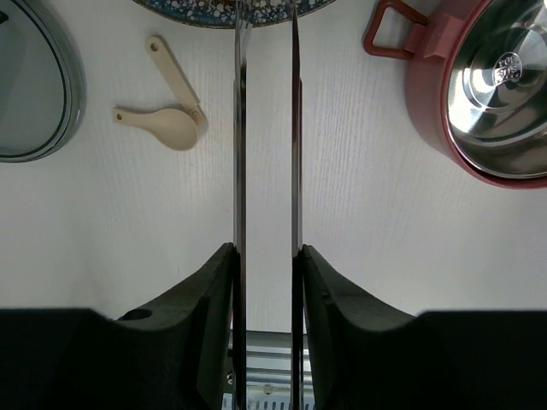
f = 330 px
The z-distance from the camera to the red handle seen at 399,55 is 24.4 centimetres.
From the end effector fingertips to the speckled plate seen at 203,13 it is 17.8 centimetres.
The lateral correction needed for the red handle seen at 399,55 is to the right.
